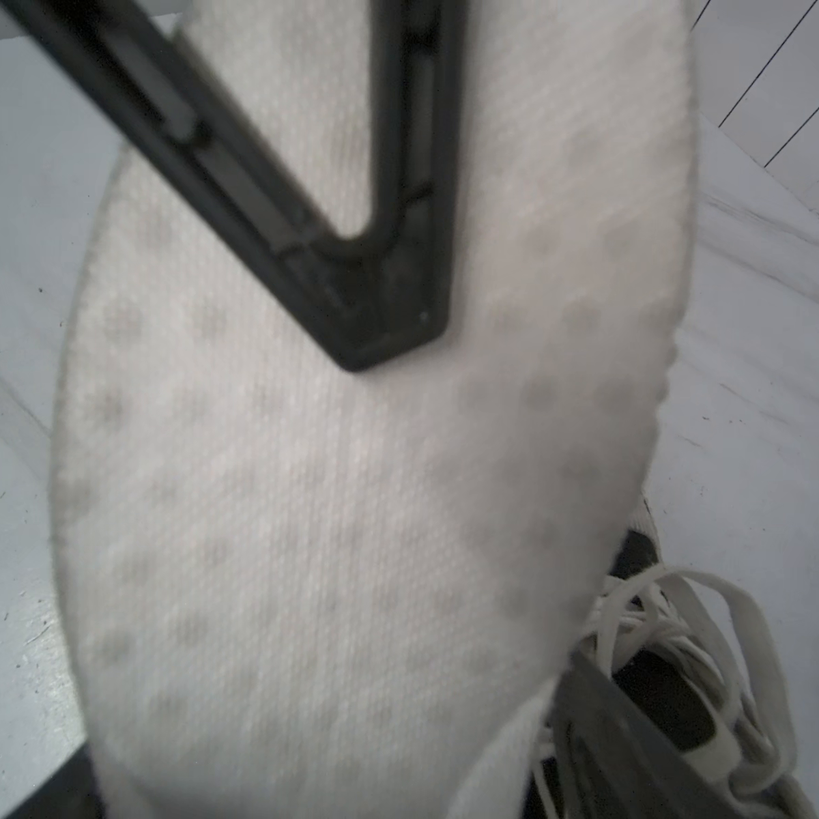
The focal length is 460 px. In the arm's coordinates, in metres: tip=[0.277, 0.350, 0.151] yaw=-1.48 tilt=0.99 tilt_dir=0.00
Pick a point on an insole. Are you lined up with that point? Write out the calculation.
Insole: pixel (336, 497)
Going straight down, the gripper lands at: (332, 683)
Gap right in the picture ≈ -0.012 m
Gap up in the picture ≈ 0.016 m
Picture right, in the arm's axes = (cos(yaw), sin(yaw)) = (cos(-1.48), sin(-1.48)) = (0.091, -0.996)
Picture up, in the arm's axes = (-sin(yaw), cos(yaw)) = (0.996, 0.091)
Move = gap right * picture right + gap up * picture up = -0.012 * (0.091, -0.996) + 0.016 * (0.996, 0.091) = (0.015, 0.013) m
Goal = tip + move = (0.277, 0.350) + (0.015, 0.013) = (0.292, 0.363) m
Length of the move = sqrt(0.015^2 + 0.013^2) = 0.01985 m
Lined up (within 0.02 m)? 0.01985 < 0.02, so yes
